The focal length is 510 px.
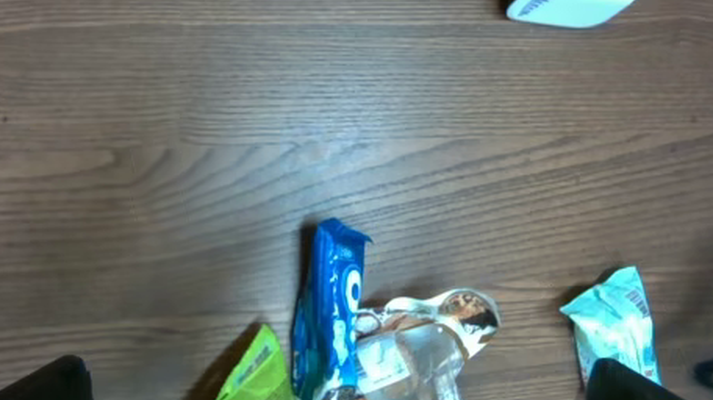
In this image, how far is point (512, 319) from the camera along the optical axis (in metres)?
0.43

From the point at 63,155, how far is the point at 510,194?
0.35 m

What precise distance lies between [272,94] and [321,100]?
37mm

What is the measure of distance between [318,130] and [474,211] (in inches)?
5.68

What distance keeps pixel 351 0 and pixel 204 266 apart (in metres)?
0.23

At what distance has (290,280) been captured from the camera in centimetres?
38.5

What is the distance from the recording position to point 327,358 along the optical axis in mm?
342

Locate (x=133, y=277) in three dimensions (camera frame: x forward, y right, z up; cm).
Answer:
(35.9, -16.2, -5.6)

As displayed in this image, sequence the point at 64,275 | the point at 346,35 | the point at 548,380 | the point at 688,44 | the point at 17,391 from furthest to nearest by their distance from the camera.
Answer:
the point at 688,44, the point at 548,380, the point at 346,35, the point at 64,275, the point at 17,391

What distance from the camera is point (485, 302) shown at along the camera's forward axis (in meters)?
0.35

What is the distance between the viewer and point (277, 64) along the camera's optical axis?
15.10 inches

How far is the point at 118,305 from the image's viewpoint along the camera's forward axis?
1.170 feet

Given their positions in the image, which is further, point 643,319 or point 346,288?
point 643,319

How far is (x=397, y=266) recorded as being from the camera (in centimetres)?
40.7

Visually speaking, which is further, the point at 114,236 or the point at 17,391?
the point at 114,236

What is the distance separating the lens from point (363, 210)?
40.0 cm

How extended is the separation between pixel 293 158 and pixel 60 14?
193mm

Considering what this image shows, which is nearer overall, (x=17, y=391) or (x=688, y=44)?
(x=17, y=391)

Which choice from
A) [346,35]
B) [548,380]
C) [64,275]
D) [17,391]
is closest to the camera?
[17,391]

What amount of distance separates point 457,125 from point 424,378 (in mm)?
199

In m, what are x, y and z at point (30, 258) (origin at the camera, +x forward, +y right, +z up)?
(0.343, -0.229, -0.041)

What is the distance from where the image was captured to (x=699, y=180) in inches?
18.66

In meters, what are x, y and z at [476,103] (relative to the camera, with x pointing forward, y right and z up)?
(0.422, 0.097, 0.079)
